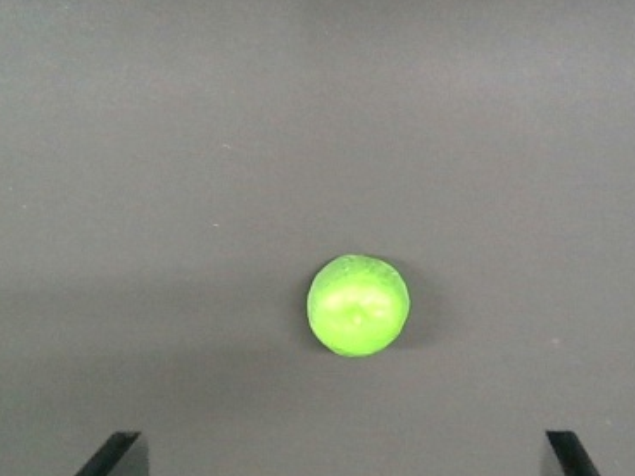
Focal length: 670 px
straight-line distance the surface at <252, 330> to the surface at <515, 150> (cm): 25
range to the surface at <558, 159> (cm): 51
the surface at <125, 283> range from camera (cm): 55
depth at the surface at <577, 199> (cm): 51
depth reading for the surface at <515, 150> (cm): 51
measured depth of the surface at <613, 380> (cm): 54
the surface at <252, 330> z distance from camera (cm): 55
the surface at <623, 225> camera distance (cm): 51
